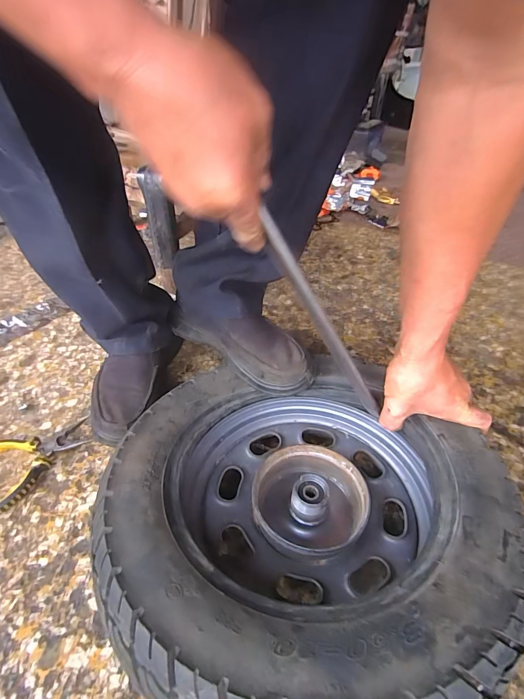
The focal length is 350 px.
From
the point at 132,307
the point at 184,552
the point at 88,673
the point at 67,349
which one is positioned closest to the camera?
the point at 184,552

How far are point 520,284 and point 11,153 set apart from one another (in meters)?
0.902

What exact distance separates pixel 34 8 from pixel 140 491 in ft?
1.046

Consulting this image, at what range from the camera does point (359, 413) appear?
1.449ft

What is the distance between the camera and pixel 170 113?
0.200 meters

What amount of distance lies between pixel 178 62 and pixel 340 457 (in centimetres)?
36.4

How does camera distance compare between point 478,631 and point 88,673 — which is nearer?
point 478,631

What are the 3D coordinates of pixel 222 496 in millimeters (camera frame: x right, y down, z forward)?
(-42, 161, 368)

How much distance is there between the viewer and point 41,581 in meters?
0.363

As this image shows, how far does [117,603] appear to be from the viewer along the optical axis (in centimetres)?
23.7

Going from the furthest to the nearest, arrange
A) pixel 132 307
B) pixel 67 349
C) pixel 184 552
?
pixel 67 349 > pixel 132 307 > pixel 184 552

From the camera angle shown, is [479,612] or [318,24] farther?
[318,24]

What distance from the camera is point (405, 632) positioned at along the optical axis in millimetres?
215

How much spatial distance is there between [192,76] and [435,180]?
0.616ft

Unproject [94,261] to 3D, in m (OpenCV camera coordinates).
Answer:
(-0.176, -0.089, 0.382)

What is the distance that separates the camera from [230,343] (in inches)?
18.23

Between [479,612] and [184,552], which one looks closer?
[479,612]

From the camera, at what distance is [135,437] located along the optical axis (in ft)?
1.213

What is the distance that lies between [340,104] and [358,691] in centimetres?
41.2

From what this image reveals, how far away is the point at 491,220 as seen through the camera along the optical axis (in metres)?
0.281

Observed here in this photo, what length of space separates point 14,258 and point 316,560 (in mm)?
900

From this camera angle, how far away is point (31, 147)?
29.6cm

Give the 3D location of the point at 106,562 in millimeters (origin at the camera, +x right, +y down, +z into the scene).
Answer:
(-119, 164, 259)
